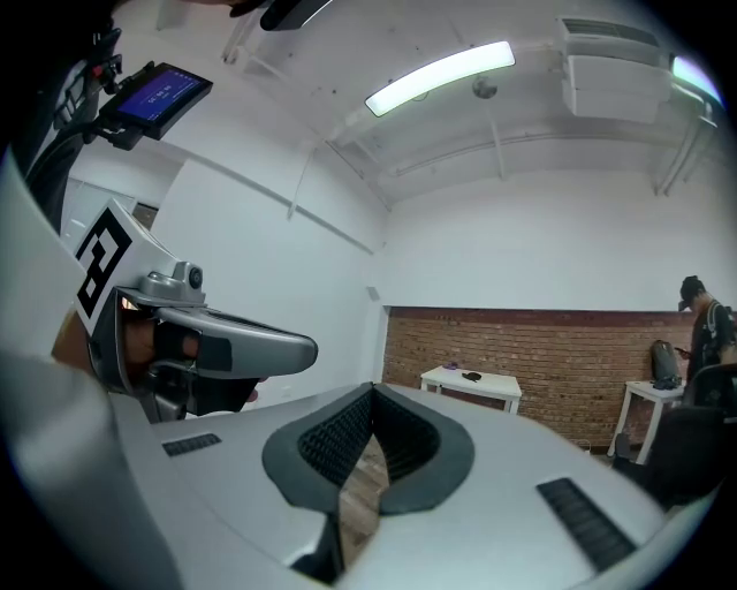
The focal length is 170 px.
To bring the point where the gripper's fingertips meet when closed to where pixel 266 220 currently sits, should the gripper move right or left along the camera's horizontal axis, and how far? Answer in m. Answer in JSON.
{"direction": "left", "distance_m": 0.916}

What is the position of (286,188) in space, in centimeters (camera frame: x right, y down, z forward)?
(-82.7, -104.2, 138.8)

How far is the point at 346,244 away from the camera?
203.0 centimetres

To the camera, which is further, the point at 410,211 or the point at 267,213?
the point at 410,211

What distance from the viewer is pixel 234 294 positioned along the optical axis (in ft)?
3.673

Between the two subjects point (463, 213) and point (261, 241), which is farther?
point (463, 213)

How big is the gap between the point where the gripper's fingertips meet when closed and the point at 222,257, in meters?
1.499

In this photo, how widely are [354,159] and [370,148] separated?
273 millimetres

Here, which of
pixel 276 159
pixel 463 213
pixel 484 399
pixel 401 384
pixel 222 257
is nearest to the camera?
pixel 222 257

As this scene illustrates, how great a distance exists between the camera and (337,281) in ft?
6.408

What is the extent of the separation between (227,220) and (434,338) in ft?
7.781

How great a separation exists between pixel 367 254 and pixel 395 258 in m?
0.397

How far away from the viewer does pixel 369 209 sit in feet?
7.628

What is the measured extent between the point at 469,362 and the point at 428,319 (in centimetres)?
69.2

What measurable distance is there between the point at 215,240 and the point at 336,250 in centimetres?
120.5

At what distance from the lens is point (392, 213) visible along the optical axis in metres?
2.599

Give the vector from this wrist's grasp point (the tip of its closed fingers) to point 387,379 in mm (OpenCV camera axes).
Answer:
(204, 1085, 2182)

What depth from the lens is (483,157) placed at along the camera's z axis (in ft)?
4.973

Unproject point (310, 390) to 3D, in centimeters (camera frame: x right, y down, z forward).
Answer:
(-66.3, 96.8, 164.7)

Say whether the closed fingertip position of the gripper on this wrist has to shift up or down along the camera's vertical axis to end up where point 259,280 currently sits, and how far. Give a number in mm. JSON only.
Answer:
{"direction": "up", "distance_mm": 198}

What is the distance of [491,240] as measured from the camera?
5.447 ft

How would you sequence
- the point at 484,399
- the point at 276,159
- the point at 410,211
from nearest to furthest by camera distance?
the point at 276,159, the point at 484,399, the point at 410,211

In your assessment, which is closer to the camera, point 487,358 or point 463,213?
point 487,358

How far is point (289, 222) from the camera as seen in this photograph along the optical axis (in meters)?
1.461

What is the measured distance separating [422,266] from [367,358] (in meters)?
1.411

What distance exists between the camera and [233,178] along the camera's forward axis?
40.04 inches

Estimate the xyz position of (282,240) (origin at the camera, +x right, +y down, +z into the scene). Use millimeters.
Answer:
(-818, -522, 1422)
